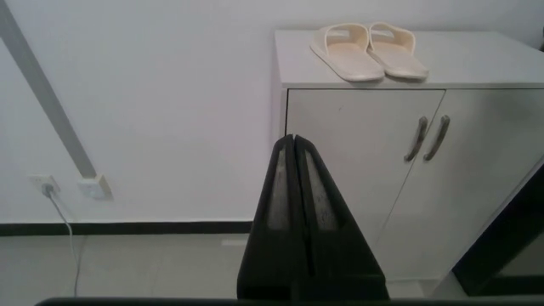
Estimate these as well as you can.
Prompt: Does the cabinet near <357, 144> fall at a range of less than 900 millimeters from the camera? True or false?
Response: true

Prompt: Does the spot at <71, 80> fall at a range of less than 290 millimeters from the camera? True or false?
Response: false

Prompt: Does the spot at <518, 104> fall at a range of less than 200 millimeters from the camera? True or false?
Response: false

Prompt: Does the spot at <240, 233> fall at a range of less than 500 millimeters from the camera? True or false?
Response: false

Prompt: Does the spot at <93, 63> fall at a range of less than 900 millimeters from the camera? True or false?
Response: true

Prompt: Does the spot at <495, 96> fall at a range of less than 300 millimeters from the camera? True or false?
Response: false

Prompt: how much behind the spot at <255, 72> is the spot at <232, 265>
Response: roughly 258 millimeters

Prompt: Work out how far the spot at <71, 80> is from the cabinet near <357, 144>.
Response: roughly 623 millimeters

